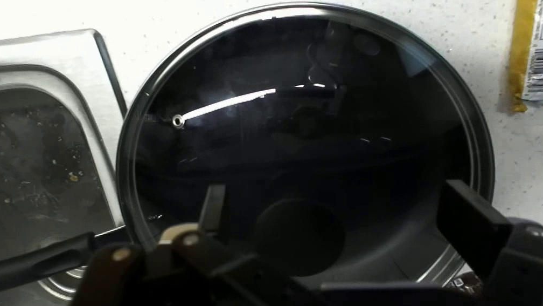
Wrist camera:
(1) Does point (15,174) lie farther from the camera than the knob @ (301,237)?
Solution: Yes
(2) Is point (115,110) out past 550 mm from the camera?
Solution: No
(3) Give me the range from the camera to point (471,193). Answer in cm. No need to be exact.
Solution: 15
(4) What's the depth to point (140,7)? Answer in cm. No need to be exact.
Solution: 32
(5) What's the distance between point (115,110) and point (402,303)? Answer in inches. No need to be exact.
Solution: 12
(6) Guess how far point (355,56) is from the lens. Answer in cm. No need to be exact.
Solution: 31
